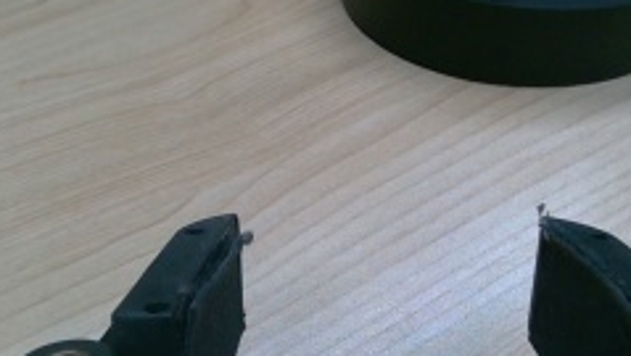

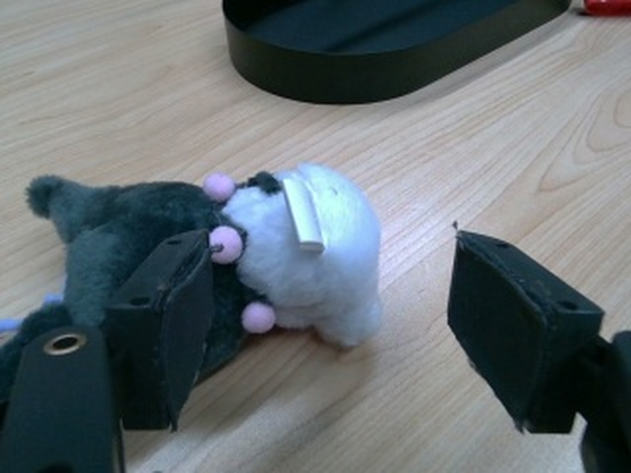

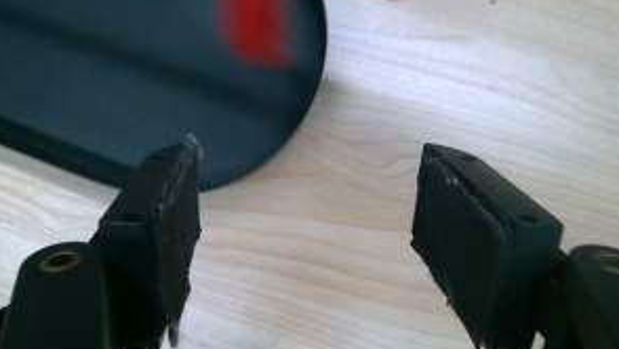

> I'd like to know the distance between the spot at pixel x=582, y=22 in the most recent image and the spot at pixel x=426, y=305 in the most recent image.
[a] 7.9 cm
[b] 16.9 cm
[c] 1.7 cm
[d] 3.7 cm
[b]
